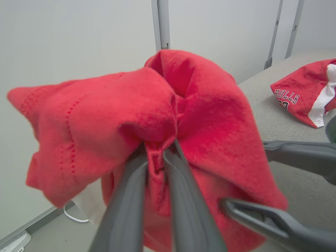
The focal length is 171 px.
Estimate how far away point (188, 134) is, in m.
0.090
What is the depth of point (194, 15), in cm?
71.5
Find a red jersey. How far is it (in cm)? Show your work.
Position in the image: (311, 87)
Edge pixels: (291, 114), (329, 59)
Span in pixels = √((329 − 291)² + (114 − 59)²) = 67 px
True span ≈ 15.2 cm
Depth = focal length × true span ÷ span in pixels = 171 × 15.2 ÷ 67 = 38.8 cm
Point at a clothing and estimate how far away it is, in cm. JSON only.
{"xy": [105, 122], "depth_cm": 6.9}
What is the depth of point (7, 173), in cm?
47.0
